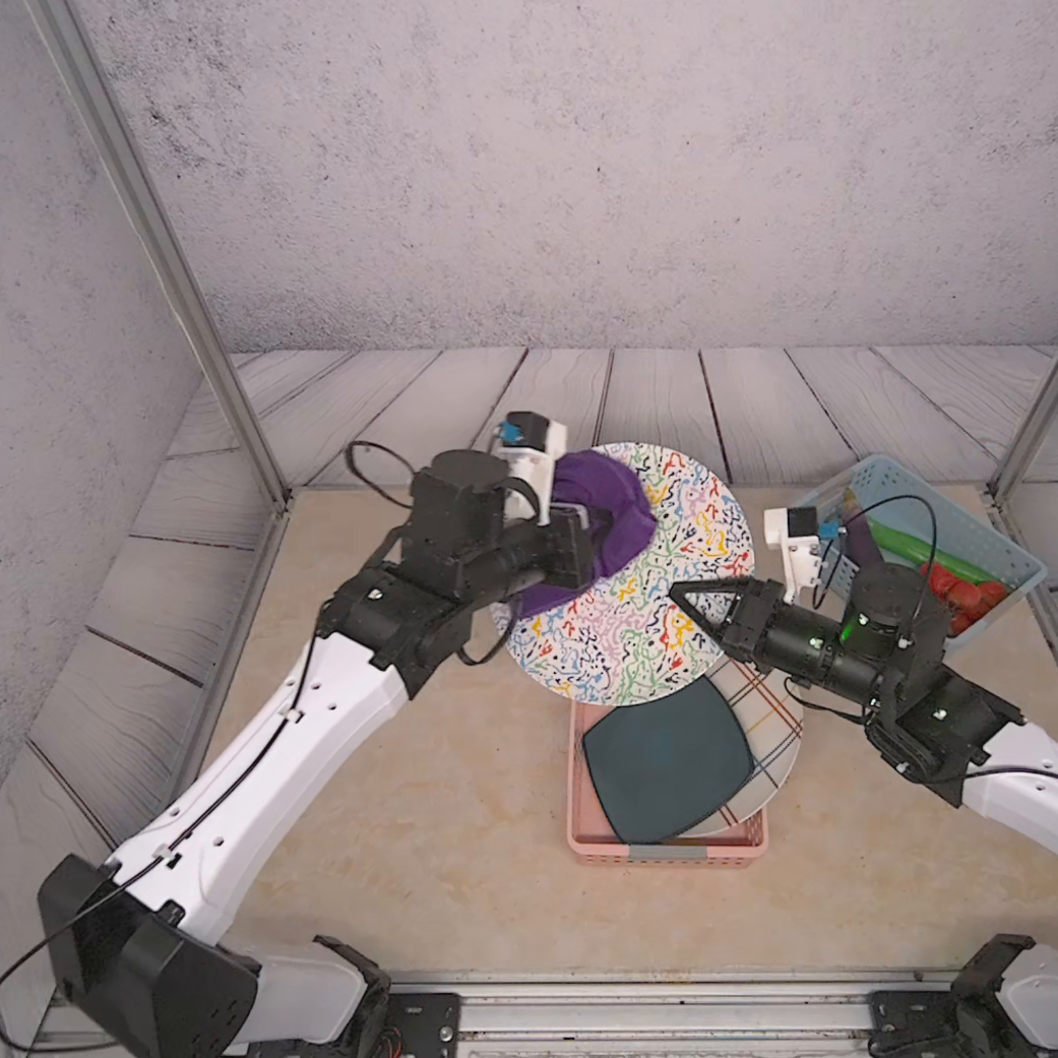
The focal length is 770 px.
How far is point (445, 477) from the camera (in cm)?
54.1
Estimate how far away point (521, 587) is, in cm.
61.0
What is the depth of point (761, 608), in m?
0.624
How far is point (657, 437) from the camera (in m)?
1.197
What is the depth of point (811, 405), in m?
1.156
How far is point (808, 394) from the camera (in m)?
1.143
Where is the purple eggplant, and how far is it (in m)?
(859, 543), 1.142 m
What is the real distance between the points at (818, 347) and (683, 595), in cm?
55.0
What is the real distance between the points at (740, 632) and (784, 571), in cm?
6.9
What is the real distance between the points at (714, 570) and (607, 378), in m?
0.507
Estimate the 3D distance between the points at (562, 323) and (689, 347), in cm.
18.3
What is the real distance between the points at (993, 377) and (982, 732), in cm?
75.1
